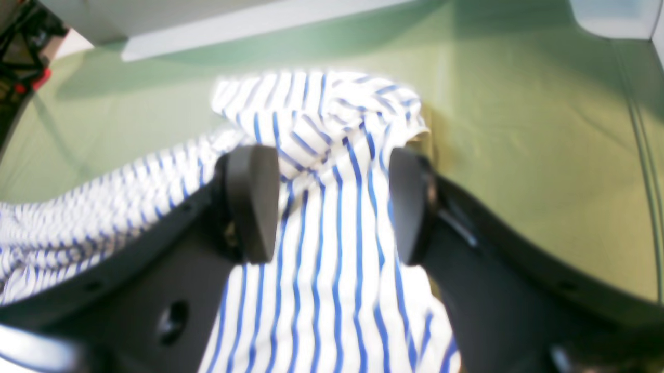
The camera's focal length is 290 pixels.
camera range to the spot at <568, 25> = 25 cm
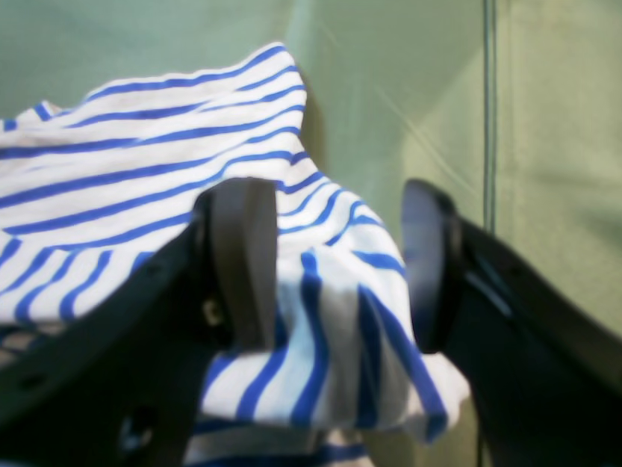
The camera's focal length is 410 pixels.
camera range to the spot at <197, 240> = 9 cm
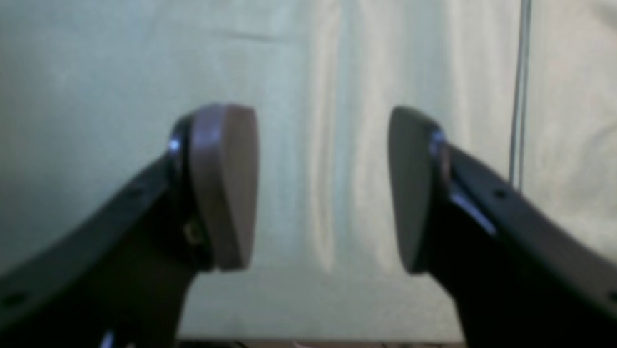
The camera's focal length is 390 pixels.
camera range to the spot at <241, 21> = 24 cm
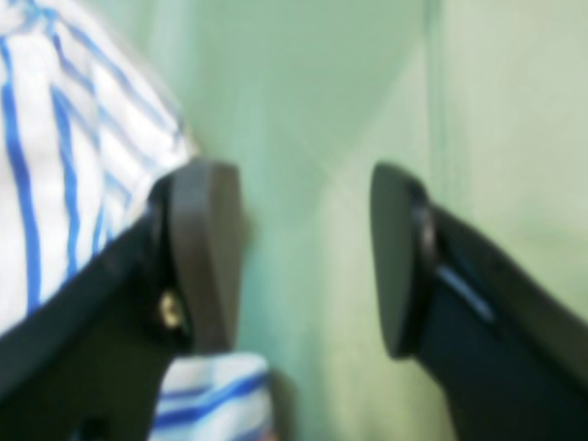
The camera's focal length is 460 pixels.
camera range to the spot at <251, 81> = 21 cm
